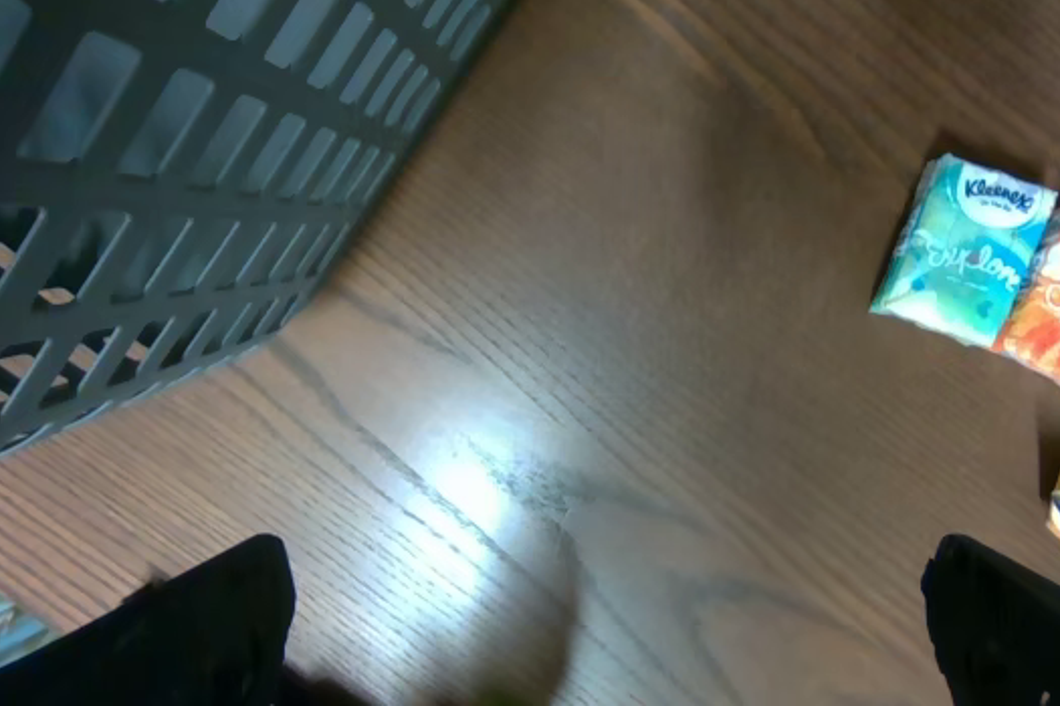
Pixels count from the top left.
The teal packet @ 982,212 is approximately 5.4 cm in width.
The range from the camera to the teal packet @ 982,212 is 28.1 cm.
